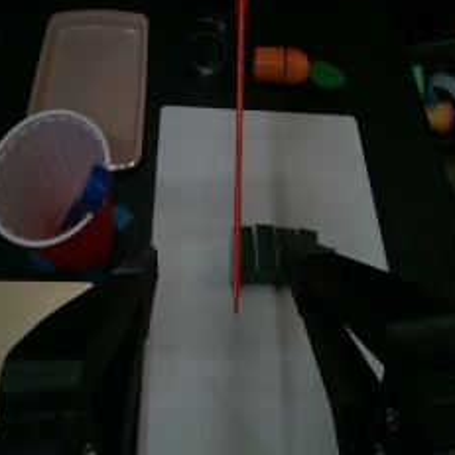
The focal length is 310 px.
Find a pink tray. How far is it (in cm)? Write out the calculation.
Position in the image: (93, 64)
Edges: (34, 85), (144, 92)
Span in the image = √((144 - 34)² + (92 - 85)²) = 110 px
Actual span ≈ 16.2 cm
Depth = focal length · actual span / span in the image = 310 · 16.2 / 110 = 45.7 cm
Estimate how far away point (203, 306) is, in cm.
36.1
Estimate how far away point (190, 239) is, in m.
0.391
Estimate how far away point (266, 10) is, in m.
0.560
